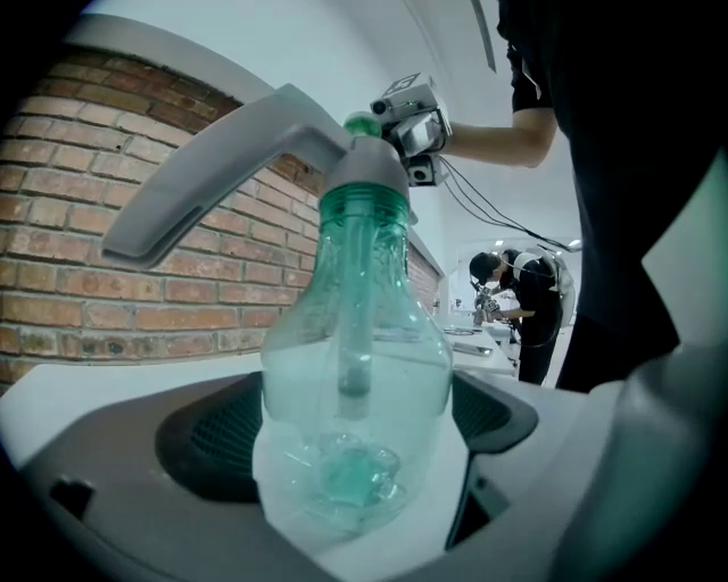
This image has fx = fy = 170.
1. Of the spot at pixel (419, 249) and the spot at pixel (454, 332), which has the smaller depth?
The spot at pixel (454, 332).
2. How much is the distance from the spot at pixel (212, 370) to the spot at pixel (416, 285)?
174.7 centimetres.
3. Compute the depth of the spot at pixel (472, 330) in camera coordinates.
84.9 centimetres.
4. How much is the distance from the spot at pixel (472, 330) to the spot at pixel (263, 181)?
113.5 centimetres.
